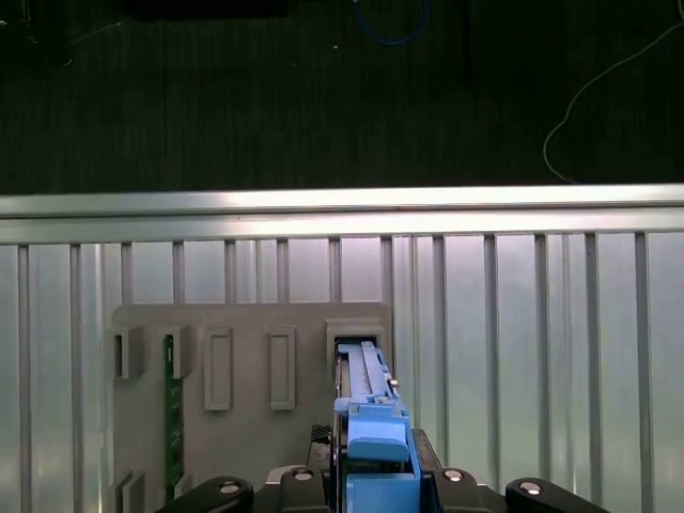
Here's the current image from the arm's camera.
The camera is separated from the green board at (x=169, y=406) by 11.6 inches.
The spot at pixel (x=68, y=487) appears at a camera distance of 12.5 inches.
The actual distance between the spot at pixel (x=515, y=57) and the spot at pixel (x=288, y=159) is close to 26.4 inches.
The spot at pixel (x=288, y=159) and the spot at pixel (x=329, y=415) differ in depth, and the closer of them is the spot at pixel (x=329, y=415).
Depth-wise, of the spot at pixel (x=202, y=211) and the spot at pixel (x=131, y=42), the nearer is the spot at pixel (x=202, y=211).
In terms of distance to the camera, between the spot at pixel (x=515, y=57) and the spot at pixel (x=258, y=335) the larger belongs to the spot at pixel (x=515, y=57).
